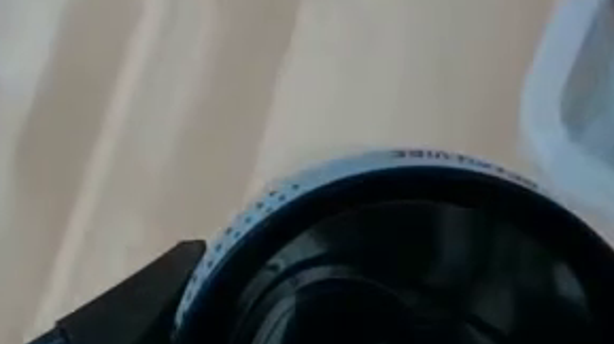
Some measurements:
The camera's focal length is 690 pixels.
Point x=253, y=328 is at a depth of seventy-eight millimetres.
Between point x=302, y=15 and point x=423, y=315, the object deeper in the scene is point x=302, y=15.
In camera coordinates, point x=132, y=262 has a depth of three hundred eighty-three millimetres.
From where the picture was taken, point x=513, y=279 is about seventy-eight millimetres away.
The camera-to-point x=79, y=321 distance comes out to seventy-eight millimetres.
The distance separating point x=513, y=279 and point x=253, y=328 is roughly thirty millimetres.
